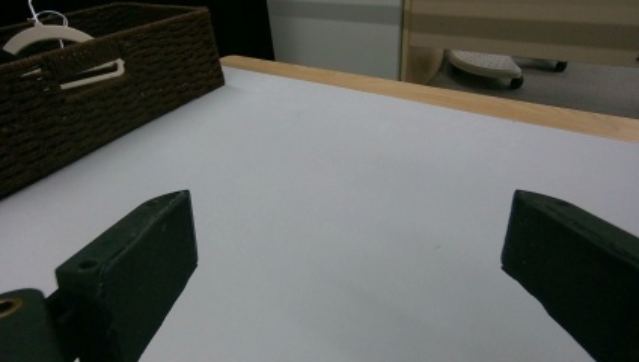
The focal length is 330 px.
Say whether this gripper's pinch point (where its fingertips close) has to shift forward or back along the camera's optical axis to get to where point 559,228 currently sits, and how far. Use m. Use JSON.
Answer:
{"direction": "back", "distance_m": 0.039}

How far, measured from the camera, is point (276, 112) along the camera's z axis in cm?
45.7

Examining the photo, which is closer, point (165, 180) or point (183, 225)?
point (183, 225)

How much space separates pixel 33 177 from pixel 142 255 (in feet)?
1.39

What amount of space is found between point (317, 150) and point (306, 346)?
21.9 cm

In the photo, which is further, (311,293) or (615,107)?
(615,107)

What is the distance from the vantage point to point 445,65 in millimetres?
1961

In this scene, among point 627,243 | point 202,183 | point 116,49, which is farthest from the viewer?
point 116,49

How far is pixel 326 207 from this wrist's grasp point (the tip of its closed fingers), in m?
0.19

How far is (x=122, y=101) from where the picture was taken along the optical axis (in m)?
0.43

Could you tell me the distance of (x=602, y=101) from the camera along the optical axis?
148.4cm

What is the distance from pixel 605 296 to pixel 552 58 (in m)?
1.45

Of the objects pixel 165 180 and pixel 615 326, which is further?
pixel 165 180

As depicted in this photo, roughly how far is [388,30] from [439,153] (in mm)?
1265

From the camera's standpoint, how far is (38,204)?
1.145 ft

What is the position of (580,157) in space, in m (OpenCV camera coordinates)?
(0.258, -0.024, 0.318)

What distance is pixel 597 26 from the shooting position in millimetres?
1063

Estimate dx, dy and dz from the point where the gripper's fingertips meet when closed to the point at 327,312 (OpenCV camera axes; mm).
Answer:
(-2, 81, 111)

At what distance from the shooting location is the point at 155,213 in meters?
0.07

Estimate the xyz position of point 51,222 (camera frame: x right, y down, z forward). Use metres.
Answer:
(-0.266, 0.040, 0.324)

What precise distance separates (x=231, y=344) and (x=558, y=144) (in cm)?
36.2

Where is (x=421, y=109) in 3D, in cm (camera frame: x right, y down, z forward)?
(13.3, -9.4, 42.2)

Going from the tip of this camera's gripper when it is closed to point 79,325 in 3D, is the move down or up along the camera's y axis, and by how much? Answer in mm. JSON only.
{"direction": "down", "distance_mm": 17}

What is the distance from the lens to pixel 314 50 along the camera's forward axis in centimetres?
165.8

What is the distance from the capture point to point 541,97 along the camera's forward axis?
5.147 ft

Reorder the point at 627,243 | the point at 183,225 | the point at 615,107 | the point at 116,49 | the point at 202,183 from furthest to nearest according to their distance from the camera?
the point at 615,107, the point at 116,49, the point at 202,183, the point at 183,225, the point at 627,243
